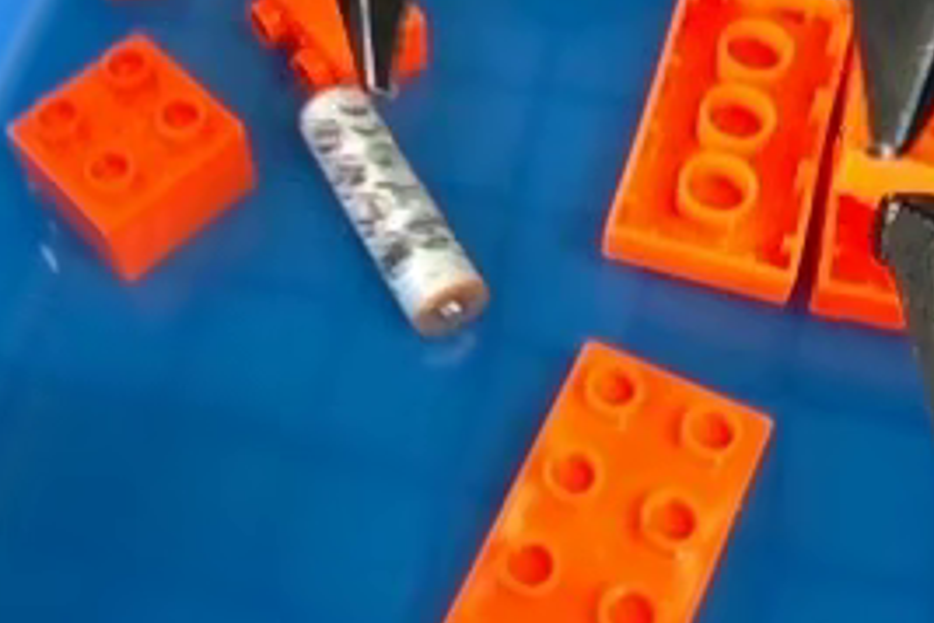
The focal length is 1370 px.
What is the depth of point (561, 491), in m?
0.190
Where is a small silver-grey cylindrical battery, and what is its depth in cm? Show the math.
Pixel: (386, 197)
Opposite edges: (319, 97), (464, 328)
Apparent span = √((464 - 319)² + (328 - 97)²) = 273 px
Actual span ≈ 4.7 cm
Depth = focal length × actual span / apparent span = 1370 × 4.7 / 273 = 23.6 cm
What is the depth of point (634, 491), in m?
0.193
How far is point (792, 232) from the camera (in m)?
0.215
